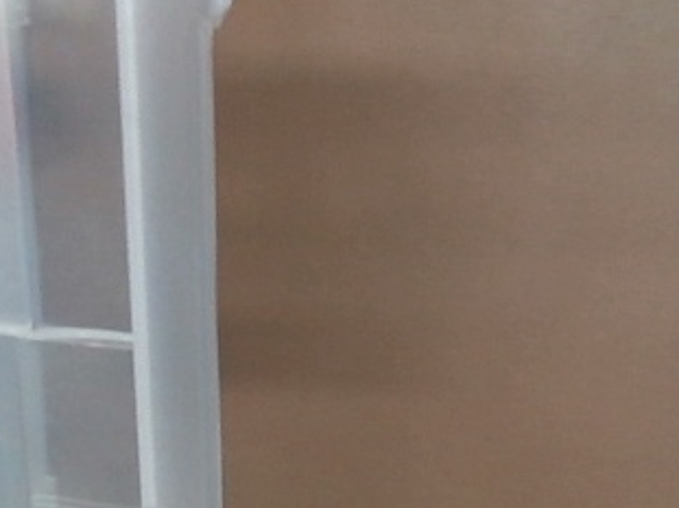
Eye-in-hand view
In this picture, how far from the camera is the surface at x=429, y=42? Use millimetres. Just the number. 288
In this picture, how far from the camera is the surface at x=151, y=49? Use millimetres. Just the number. 165
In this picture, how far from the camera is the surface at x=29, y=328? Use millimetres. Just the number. 271
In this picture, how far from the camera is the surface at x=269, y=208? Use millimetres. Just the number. 313
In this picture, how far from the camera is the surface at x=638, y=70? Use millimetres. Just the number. 280
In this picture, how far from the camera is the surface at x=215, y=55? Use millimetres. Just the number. 300
